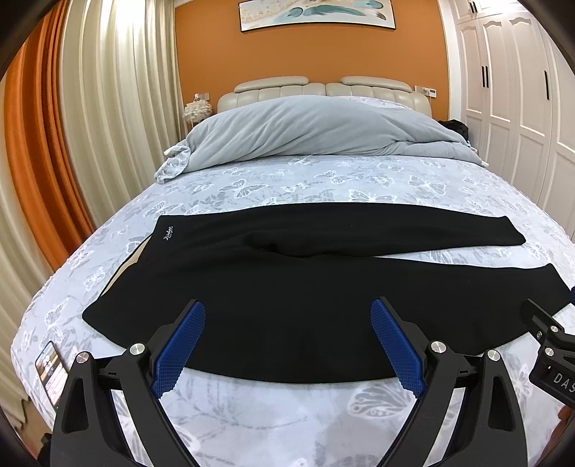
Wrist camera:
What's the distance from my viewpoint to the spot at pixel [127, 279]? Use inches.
12.7 in

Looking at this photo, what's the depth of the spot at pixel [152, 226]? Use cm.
51.0 cm

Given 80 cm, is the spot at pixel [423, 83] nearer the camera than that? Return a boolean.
False

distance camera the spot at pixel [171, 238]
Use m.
0.431 m

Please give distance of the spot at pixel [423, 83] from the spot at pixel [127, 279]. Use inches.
98.9 in

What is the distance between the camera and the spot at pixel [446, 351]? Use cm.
6.5 cm

